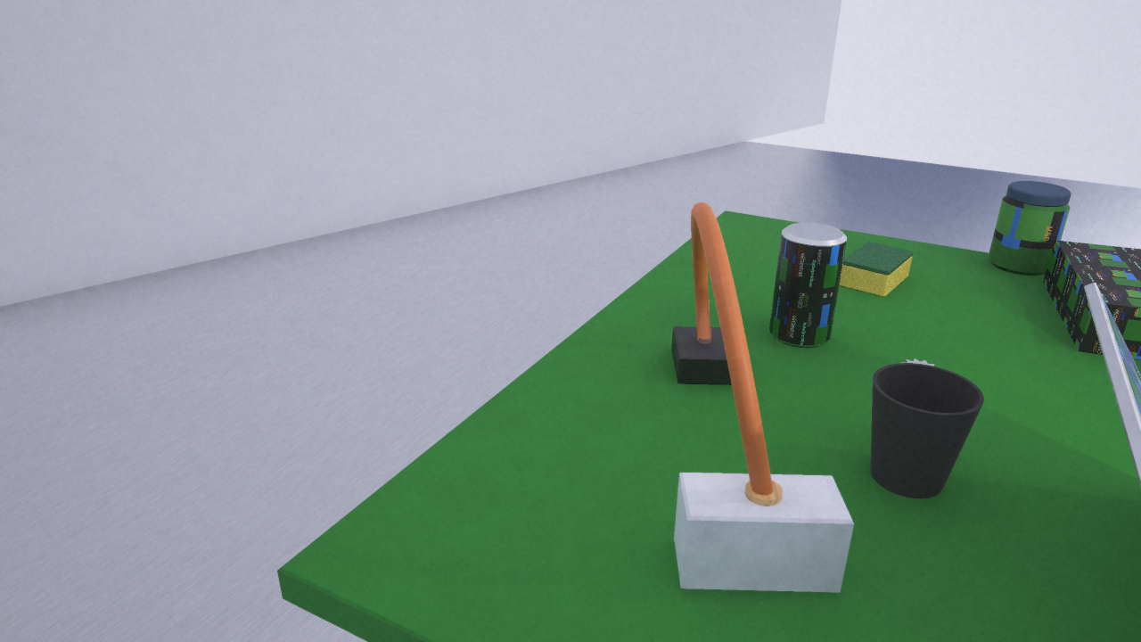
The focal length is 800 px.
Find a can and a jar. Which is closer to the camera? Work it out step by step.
Can: at (807, 283), depth ~ 82.2 cm
Jar: at (1029, 226), depth ~ 102.3 cm
Comparison: 82.2 < 102.3
Closer to the camera: can
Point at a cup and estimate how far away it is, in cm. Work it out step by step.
Location: (918, 435)
Endpoints: (882, 486), (938, 367)
Apparent size = sqrt((938 - 882)**2 + (486 - 367)**2) = 132 px
Actual size ~ 10.7 cm
Depth = focal length * actual size / apparent size = 800 * 10.7 / 132 = 64.8 cm
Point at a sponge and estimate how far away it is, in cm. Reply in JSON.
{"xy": [875, 268], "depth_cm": 97.5}
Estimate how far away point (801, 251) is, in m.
0.811
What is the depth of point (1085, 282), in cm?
87.8
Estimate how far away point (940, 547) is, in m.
0.574
